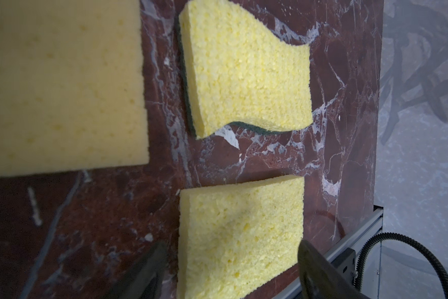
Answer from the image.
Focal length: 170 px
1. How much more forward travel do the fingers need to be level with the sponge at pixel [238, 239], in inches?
The sponge at pixel [238, 239]: 0.7in.
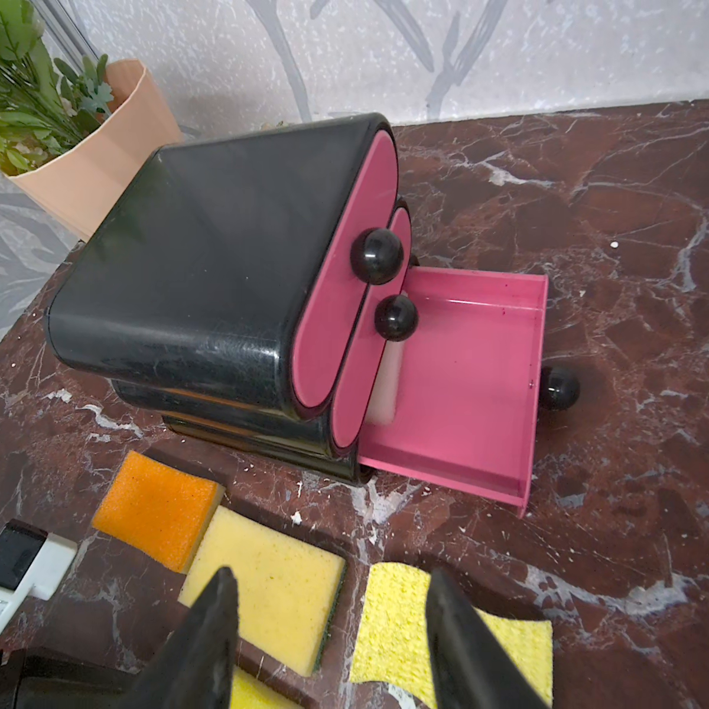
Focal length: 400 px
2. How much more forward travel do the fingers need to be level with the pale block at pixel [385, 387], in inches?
The pale block at pixel [385, 387]: 8.2in.
